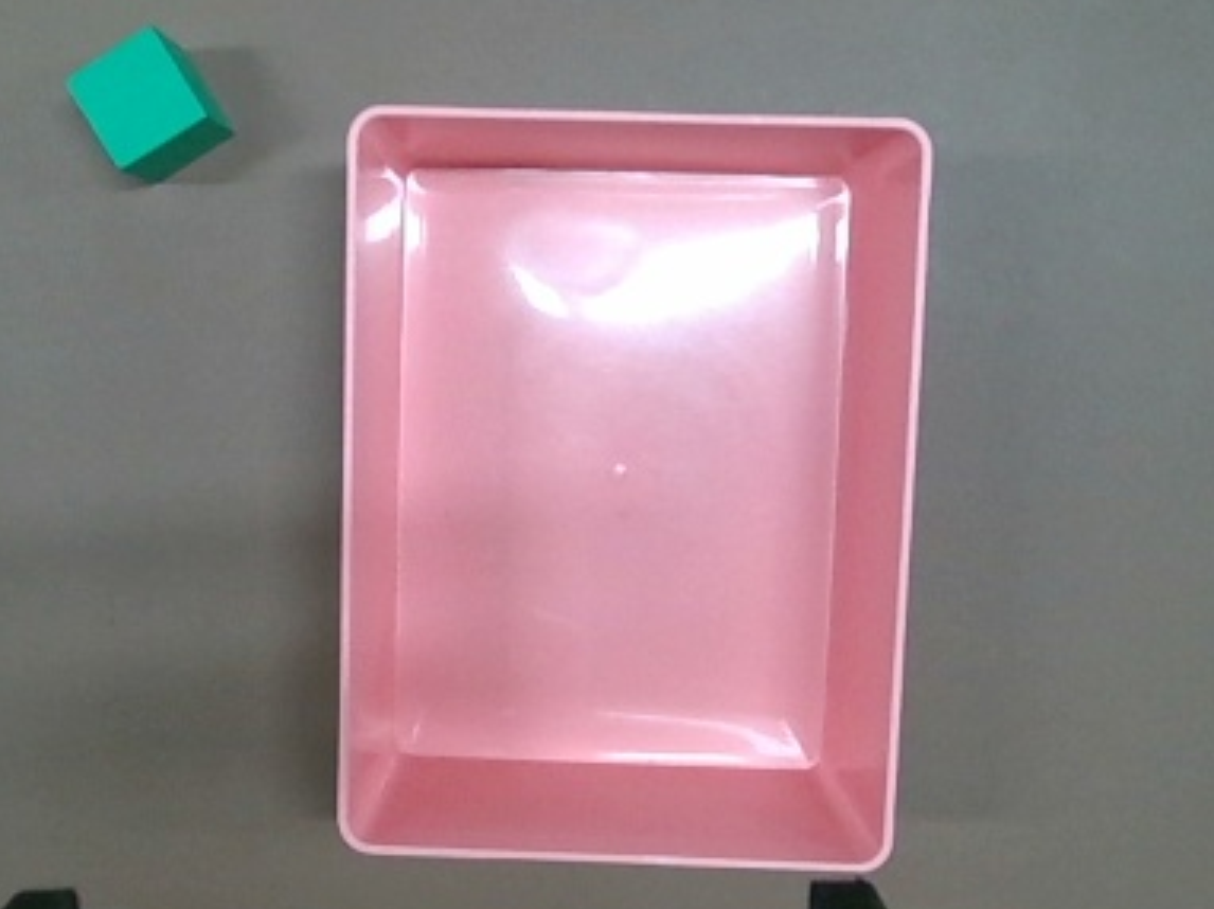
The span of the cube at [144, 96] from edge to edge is 5.5cm.
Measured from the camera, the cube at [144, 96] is 55.9cm away.
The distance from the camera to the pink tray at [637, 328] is 61.0cm.
